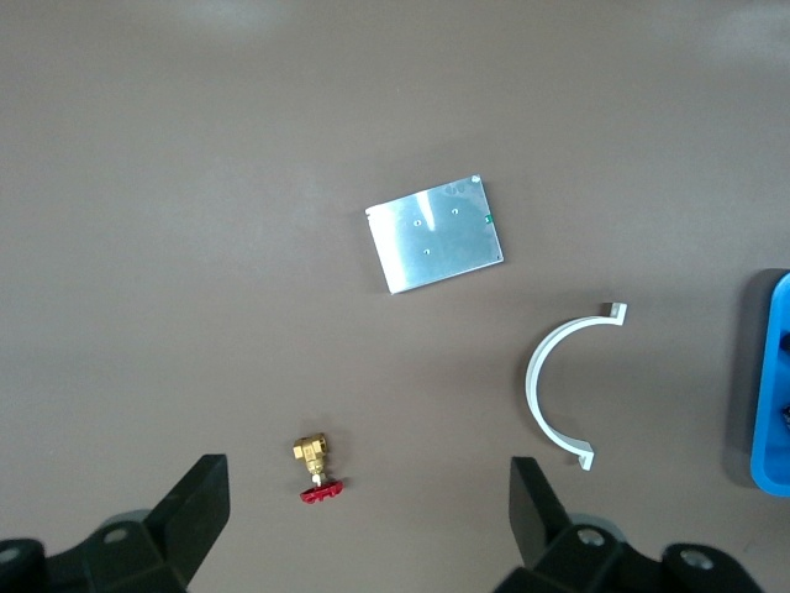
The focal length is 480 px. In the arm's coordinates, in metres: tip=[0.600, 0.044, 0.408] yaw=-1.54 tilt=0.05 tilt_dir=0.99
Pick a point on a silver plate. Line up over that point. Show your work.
Silver plate: at (435, 235)
Where the gripper would land: (405, 333)
Error right in the picture ≈ 0.036 m
Error up in the picture ≈ 0.112 m
Picture right, in the arm's axes = (cos(yaw), sin(yaw)) = (cos(-1.54), sin(-1.54)) = (0.031, -1.000)
Picture up, in the arm's axes = (-sin(yaw), cos(yaw)) = (1.000, 0.031)
Move = error right · picture right + error up · picture up = 0.036 · (0.031, -1.000) + 0.112 · (1.000, 0.031) = (0.113, -0.033) m
New position = tip + move = (0.600, 0.044) + (0.113, -0.033) = (0.713, 0.011) m
Length of the move = √(0.113² + (-0.033)²) = 0.118 m
Lined up before moving (within 0.02 m)? 0.118 ≥ 0.02, so no
